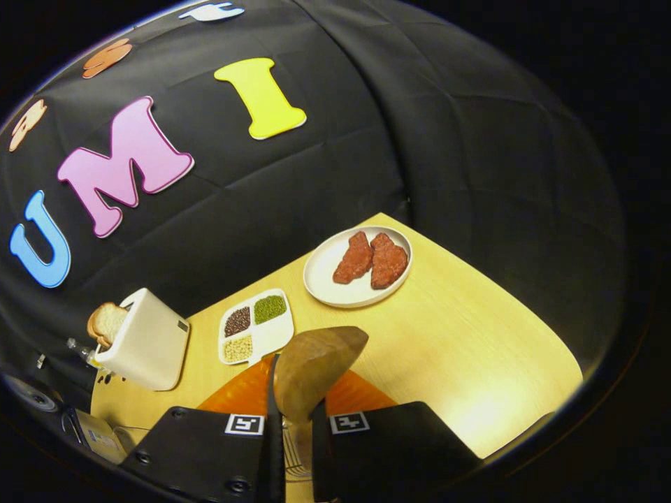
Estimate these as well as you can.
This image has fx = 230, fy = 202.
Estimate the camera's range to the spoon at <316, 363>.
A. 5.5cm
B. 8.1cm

B. 8.1cm

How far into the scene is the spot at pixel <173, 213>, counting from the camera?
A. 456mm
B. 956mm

A. 456mm

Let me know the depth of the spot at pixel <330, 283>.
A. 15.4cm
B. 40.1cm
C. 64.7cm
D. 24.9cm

B. 40.1cm

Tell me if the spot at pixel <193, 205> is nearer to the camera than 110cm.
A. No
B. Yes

B. Yes

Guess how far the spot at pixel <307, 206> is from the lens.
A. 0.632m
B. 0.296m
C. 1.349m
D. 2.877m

A. 0.632m

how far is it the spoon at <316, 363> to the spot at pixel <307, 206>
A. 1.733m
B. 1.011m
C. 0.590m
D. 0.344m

C. 0.590m

